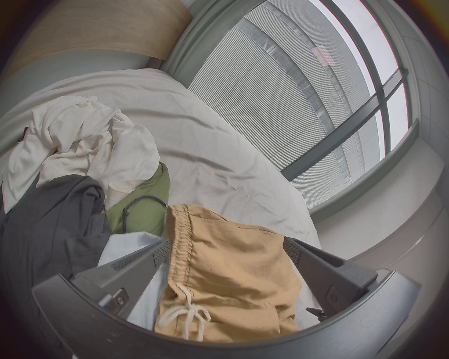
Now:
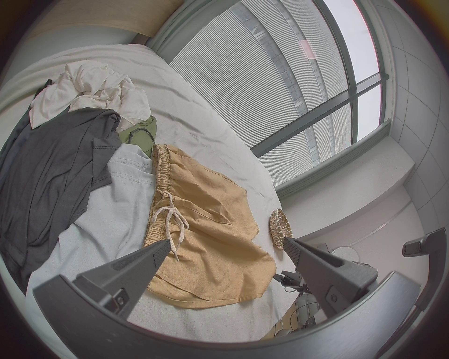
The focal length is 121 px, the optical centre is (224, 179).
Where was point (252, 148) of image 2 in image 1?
[282, 171]
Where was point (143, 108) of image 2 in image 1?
[146, 156]
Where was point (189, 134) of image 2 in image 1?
[215, 177]
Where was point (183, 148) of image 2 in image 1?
[209, 203]
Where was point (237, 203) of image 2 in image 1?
[277, 261]
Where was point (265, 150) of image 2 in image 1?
[297, 173]
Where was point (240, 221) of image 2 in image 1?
[280, 285]
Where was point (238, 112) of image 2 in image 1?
[266, 134]
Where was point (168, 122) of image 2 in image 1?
[186, 166]
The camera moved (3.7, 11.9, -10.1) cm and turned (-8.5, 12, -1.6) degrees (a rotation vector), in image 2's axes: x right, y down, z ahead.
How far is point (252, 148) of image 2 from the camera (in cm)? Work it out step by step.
Same point in image 1: (282, 171)
Lens distortion: small
Without the rotation = (282, 171) rotated by (8.5, -12, 1.6) degrees = (254, 155)
Parallax in y = 155 - 148 = 7 px, too small to triangulate
Estimated depth ≈ 157.3 cm
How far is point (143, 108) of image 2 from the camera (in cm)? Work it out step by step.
Same point in image 1: (146, 156)
Lens distortion: too large to triangulate
Estimated depth ≈ 25.7 cm
